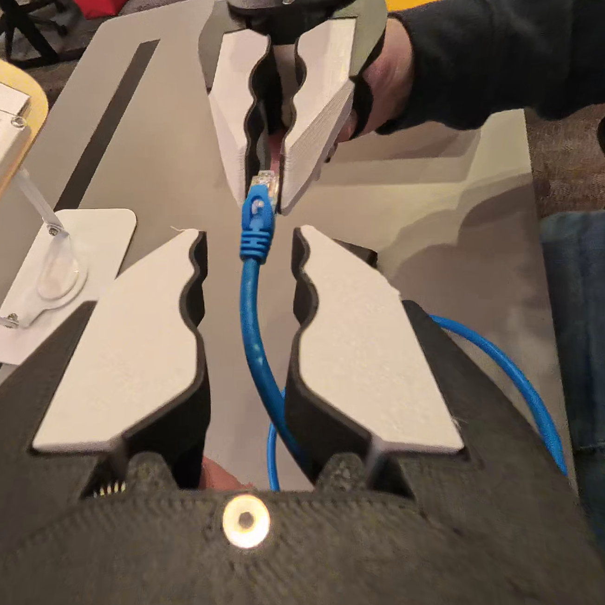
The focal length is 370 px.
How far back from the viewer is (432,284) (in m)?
0.374

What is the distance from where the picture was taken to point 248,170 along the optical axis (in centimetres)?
14.5

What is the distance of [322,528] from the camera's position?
0.053 metres

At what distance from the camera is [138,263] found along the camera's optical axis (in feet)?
0.325

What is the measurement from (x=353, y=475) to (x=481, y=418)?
0.027m

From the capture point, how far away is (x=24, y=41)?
220.1 centimetres

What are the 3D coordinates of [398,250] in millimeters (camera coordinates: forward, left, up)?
(392, -92, 57)

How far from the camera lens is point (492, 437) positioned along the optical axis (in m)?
0.071

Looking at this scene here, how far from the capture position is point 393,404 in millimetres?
74

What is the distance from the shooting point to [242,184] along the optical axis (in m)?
0.145

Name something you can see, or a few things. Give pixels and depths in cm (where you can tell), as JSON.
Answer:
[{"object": "grey bench", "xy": [430, 202], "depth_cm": 40.5}, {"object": "blue ethernet cord", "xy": [249, 323]}]

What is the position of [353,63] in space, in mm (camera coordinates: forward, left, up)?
(154, -21, 104)
